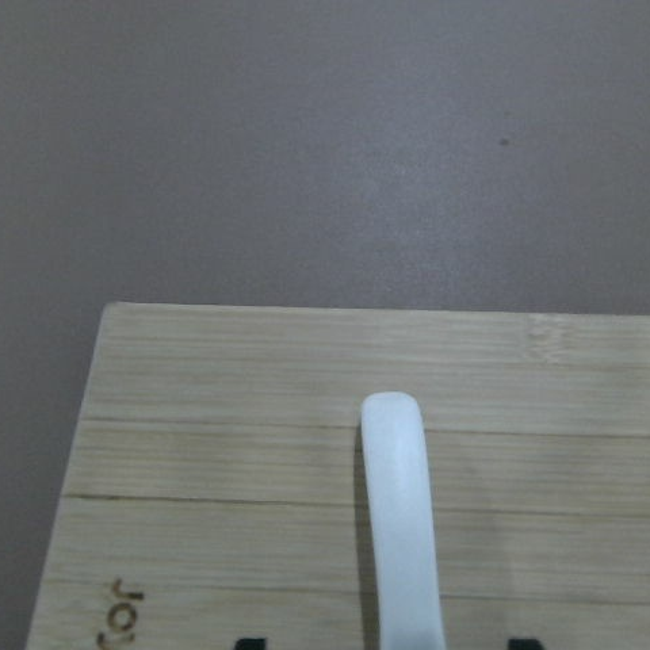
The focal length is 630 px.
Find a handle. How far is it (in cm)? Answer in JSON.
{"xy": [392, 427], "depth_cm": 17.0}
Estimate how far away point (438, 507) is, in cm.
17.4
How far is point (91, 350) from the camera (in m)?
0.22
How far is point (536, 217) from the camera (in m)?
0.24
